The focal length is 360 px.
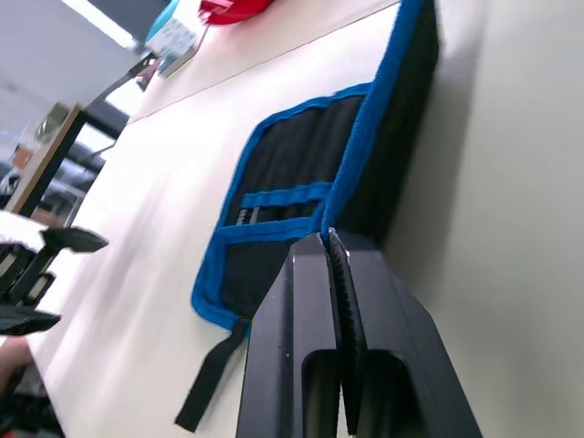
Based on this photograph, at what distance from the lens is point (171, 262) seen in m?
0.353

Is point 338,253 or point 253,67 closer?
point 338,253

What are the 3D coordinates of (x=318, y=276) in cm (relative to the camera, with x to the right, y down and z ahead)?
(0.5, 1.1, 7.0)

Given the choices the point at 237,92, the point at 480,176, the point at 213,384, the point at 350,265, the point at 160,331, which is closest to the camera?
the point at 350,265

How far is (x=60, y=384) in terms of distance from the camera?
39.6cm

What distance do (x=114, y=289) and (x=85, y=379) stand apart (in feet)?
0.318

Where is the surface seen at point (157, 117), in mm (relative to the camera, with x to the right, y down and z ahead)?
(-237, -177, 627)

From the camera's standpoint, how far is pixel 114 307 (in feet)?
1.303

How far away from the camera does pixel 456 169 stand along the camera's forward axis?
0.169 meters

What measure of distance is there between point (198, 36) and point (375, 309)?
0.668m

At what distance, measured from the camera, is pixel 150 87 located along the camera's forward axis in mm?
767

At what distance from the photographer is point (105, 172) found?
0.719 meters

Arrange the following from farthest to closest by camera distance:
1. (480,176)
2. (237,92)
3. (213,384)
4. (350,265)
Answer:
(237,92)
(213,384)
(480,176)
(350,265)

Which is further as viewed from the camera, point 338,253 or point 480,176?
point 480,176

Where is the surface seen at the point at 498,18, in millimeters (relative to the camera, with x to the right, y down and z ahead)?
(114, -110, 196)

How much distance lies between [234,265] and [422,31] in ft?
0.566

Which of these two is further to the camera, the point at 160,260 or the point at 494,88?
the point at 160,260

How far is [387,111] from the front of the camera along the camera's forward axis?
15.6 cm

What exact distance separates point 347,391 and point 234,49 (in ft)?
1.682

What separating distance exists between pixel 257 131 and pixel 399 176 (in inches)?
5.93

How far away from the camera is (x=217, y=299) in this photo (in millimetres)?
243

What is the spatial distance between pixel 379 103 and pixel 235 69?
1.148 feet

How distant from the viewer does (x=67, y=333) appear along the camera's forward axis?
45.7cm
